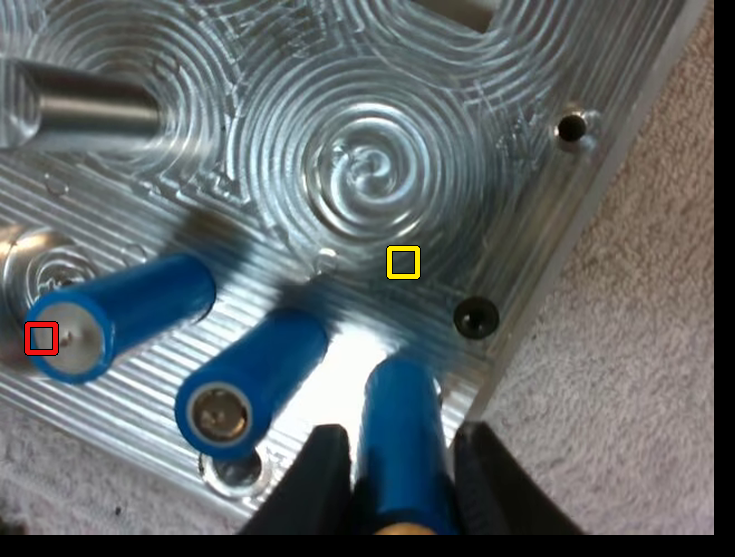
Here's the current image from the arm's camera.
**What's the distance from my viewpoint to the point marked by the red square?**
0.125 m.

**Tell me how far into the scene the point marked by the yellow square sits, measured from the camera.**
0.159 m.

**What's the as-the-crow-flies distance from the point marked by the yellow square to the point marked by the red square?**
0.077 m.

